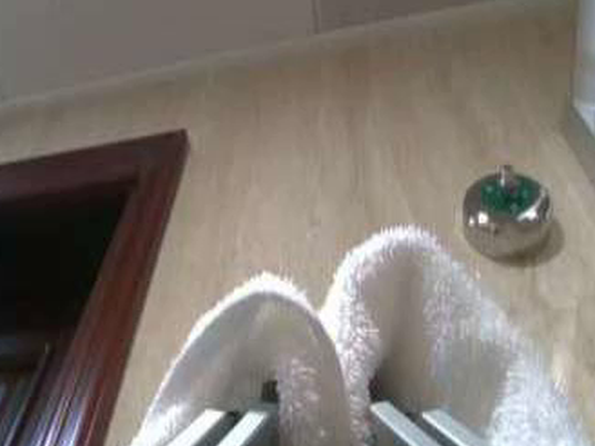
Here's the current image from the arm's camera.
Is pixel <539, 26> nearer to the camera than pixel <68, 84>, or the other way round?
pixel <539, 26>

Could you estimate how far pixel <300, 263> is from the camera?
65.9 centimeters

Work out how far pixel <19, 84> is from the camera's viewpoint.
109.9 centimeters

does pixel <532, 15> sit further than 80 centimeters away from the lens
yes

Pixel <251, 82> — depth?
100.7 centimeters

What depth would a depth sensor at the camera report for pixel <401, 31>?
102.3 centimeters

